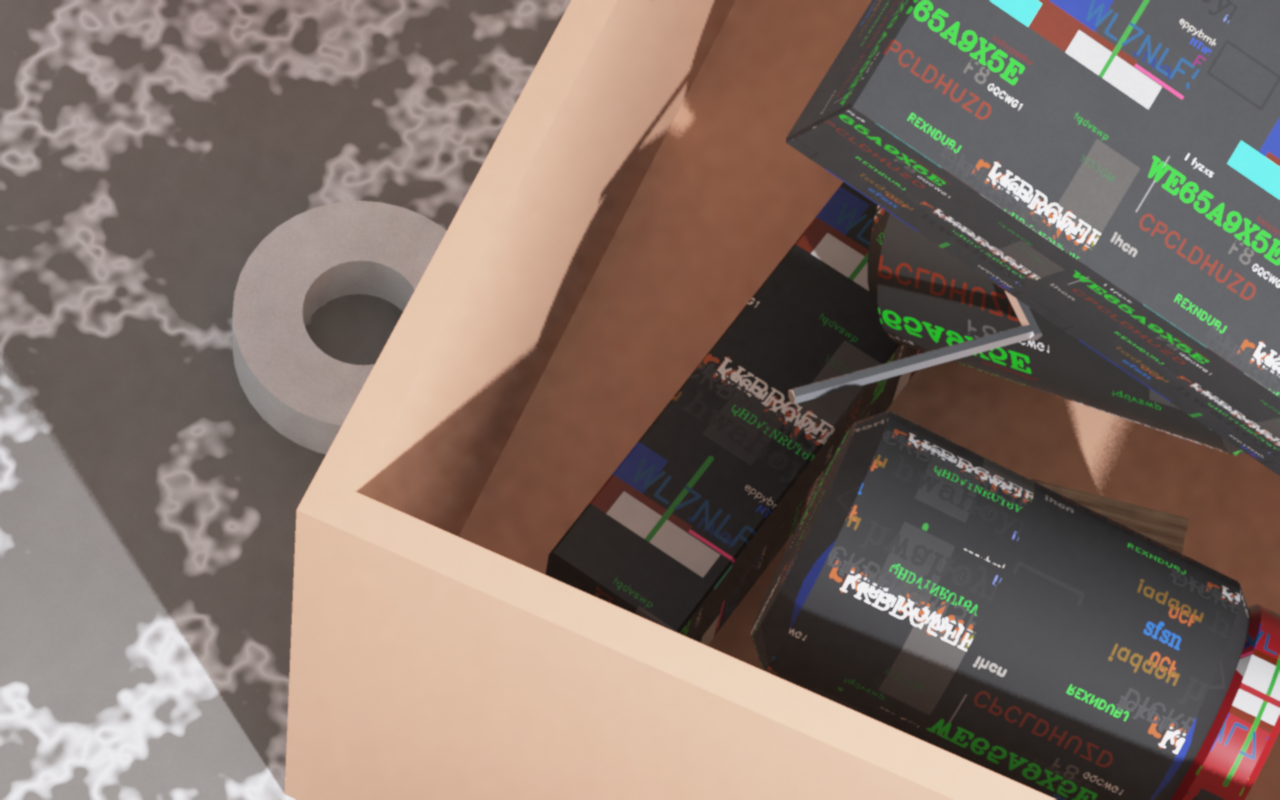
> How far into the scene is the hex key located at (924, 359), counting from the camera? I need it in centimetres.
roughly 106.6cm
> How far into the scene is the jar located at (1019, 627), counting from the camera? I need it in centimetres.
roughly 102.1cm
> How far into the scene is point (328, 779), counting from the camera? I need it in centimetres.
roughly 110.7cm
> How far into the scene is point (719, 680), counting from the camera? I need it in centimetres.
roughly 96.8cm
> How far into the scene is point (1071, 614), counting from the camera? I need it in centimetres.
roughly 102.2cm
